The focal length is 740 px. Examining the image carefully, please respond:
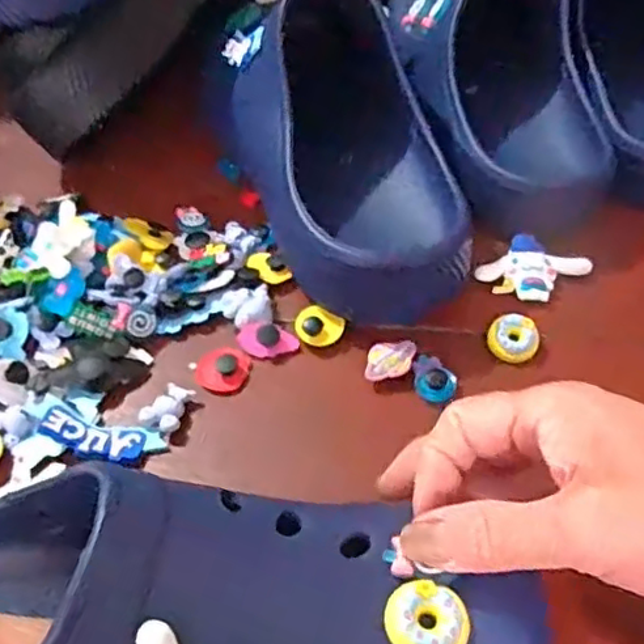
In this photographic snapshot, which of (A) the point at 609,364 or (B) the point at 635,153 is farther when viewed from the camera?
(B) the point at 635,153

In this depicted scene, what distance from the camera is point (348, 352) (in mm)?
366

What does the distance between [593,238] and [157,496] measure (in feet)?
0.929

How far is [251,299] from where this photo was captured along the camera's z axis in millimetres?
379

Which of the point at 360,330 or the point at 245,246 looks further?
the point at 245,246

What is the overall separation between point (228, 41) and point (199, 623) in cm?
35.4

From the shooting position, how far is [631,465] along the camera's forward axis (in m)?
0.205

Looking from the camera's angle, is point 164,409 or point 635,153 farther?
point 635,153

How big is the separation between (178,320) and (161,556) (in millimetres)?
186

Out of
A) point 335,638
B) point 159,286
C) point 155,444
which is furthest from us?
point 159,286

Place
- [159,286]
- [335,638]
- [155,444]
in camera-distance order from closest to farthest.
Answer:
[335,638]
[155,444]
[159,286]

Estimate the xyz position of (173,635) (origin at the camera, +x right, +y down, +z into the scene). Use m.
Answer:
(-0.040, 0.085, 0.200)

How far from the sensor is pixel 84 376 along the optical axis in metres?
0.355

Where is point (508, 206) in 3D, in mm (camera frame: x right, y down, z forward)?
(101, -63, 400)

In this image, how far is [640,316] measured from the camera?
0.363 meters

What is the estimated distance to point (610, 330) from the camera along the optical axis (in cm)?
35.9

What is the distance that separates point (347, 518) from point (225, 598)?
0.051 meters

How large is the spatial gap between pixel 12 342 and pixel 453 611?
0.247 metres

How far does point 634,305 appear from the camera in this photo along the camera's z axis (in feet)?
1.205

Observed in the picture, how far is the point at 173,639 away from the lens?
7.85 inches

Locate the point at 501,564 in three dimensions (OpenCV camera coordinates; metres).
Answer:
(0.051, 0.069, 0.210)

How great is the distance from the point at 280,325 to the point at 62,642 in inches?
8.24

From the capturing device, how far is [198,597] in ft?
0.694
